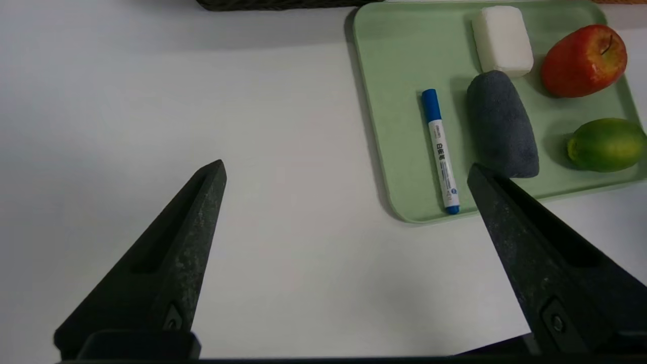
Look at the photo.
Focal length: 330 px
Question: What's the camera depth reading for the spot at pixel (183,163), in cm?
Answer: 32.8

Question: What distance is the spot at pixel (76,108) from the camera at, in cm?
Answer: 32.0

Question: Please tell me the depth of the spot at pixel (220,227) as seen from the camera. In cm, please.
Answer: 32.2

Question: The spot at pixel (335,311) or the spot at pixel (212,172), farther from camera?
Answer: spot at pixel (335,311)

